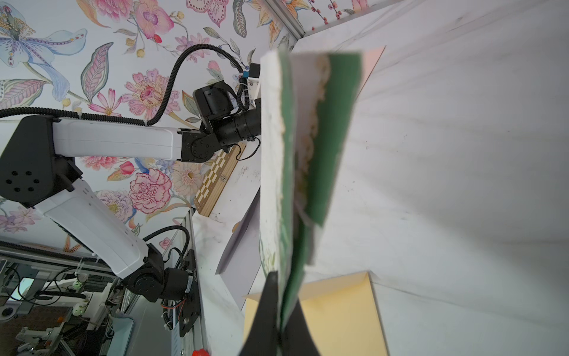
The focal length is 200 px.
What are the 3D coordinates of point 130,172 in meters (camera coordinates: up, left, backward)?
(-0.006, 0.497, -0.671)

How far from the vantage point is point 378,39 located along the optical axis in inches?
14.98

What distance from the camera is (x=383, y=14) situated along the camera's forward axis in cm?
40.0

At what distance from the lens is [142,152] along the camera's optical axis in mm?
337

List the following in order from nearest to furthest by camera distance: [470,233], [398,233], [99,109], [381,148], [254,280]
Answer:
[470,233], [398,233], [381,148], [254,280], [99,109]

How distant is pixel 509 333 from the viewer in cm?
14.1

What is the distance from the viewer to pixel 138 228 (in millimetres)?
739

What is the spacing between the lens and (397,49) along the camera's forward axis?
333 millimetres

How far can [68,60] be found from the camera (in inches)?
20.67

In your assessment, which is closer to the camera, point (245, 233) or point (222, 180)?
point (245, 233)

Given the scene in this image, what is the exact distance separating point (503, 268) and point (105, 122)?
19.30 inches

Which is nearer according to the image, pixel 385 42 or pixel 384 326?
pixel 384 326

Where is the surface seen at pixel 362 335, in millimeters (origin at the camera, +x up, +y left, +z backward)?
(-155, -86, -202)

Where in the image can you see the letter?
[278,159]

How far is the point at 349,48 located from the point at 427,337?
0.470 metres

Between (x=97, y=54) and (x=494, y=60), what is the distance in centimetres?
82.7

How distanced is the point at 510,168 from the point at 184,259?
69.1 centimetres

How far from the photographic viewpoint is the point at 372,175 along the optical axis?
0.269 meters
